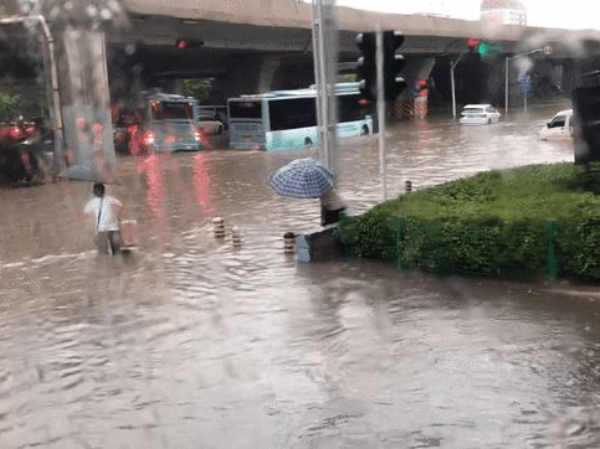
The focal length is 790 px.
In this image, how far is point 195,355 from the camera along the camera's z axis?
769cm

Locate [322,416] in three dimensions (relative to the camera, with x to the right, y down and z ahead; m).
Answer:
(0.17, 1.47, 6.07)

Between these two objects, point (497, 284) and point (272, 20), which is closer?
point (497, 284)

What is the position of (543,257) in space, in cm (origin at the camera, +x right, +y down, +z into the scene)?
(290, 39, 945)

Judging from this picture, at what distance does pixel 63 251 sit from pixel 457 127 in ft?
105

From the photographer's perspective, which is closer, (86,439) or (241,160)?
(86,439)

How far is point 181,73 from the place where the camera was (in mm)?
51513

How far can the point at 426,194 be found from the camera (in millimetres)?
12200

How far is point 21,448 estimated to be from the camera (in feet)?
19.0

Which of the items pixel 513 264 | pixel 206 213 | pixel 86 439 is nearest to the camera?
pixel 86 439

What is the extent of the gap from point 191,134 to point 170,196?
1560 centimetres

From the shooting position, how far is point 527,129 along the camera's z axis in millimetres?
38620

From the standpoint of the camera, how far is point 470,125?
4227cm

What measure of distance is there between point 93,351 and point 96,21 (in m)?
21.2

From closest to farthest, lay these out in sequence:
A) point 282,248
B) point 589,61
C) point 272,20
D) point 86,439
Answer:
1. point 86,439
2. point 282,248
3. point 272,20
4. point 589,61

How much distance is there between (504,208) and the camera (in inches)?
402

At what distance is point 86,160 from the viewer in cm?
2683

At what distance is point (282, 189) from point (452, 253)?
2.87 m

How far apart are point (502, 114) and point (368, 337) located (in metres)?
45.0

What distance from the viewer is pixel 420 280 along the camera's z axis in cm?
1007

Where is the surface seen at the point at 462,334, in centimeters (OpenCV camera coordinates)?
(162, 110, 793)

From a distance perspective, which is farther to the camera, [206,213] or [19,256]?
[206,213]

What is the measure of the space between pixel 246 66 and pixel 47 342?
35.8 metres
